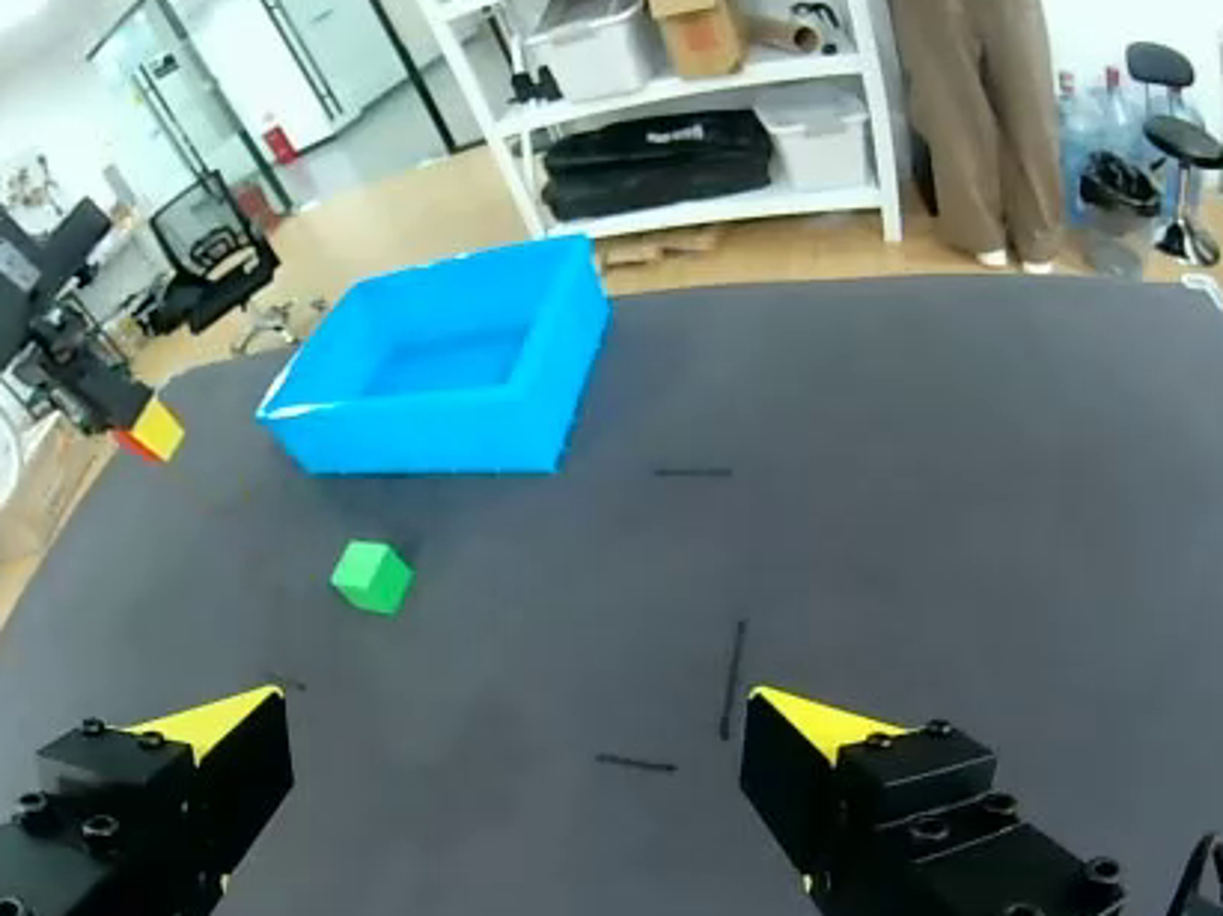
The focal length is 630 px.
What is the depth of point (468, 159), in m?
3.22
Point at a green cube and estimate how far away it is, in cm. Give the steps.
Pixel: (376, 578)
Endpoints: (340, 560), (407, 593)
Size in the image = sqrt((407 - 340)^2 + (593 - 560)^2) = 75 px
Physical size: about 4.4 cm
Distance = focal length * physical size / size in the image = 630 * 4.4 / 75 = 37.0 cm
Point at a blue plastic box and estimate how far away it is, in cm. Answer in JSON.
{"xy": [447, 367], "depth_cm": 50.6}
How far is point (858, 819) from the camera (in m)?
0.07
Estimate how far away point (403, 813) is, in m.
0.27
